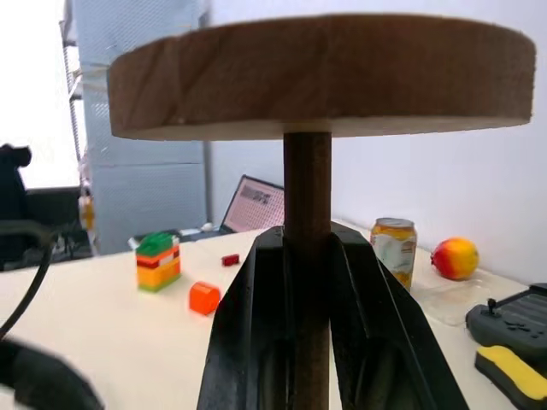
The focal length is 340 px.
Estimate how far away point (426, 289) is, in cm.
52.8
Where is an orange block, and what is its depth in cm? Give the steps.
Position in the image: (203, 294)
Endpoints: (198, 312), (209, 284)
Size in pixels = √((209 − 198)² + (312 − 284)²) = 30 px
Real size ≈ 3.9 cm
Depth = focal length × real size / size in pixels = 340 × 3.9 / 30 = 44.2 cm
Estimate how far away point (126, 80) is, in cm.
6.7
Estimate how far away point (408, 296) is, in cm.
6.7
